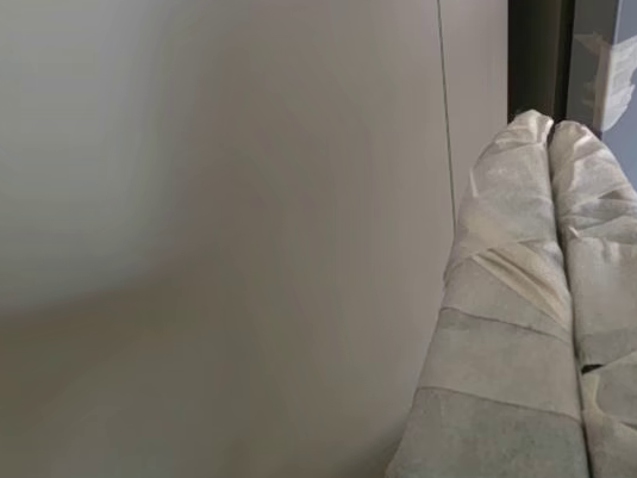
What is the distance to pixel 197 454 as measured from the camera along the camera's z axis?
2.447 ft

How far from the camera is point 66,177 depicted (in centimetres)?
47.9

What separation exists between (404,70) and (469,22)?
0.222ft

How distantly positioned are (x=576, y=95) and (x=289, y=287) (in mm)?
287

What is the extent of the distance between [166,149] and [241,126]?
0.167ft

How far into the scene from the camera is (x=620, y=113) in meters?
0.616

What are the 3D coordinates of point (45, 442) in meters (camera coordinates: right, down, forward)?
(-0.190, 0.144, 0.619)

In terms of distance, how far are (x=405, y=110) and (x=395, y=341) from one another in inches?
11.81

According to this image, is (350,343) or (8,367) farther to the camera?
(350,343)

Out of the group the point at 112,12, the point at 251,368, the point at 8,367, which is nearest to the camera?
the point at 112,12

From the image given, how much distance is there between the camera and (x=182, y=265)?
0.576 metres

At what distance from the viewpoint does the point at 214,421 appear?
728 mm

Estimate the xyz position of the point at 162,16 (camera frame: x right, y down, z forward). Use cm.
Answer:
(-8.3, -12.3, 44.4)

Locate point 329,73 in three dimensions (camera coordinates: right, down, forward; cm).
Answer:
(0.8, -11.4, 53.5)

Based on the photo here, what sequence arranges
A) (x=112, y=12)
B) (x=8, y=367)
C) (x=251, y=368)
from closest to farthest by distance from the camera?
(x=112, y=12) → (x=8, y=367) → (x=251, y=368)

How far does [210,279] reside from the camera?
0.601m

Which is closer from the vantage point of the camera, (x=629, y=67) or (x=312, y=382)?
(x=629, y=67)

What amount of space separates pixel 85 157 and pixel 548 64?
1.215ft

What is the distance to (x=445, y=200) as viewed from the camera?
71.5cm

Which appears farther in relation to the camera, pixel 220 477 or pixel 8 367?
pixel 220 477

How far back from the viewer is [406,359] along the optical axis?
2.818 feet

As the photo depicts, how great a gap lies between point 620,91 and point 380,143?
0.654 feet

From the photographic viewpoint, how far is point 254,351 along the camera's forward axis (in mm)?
690
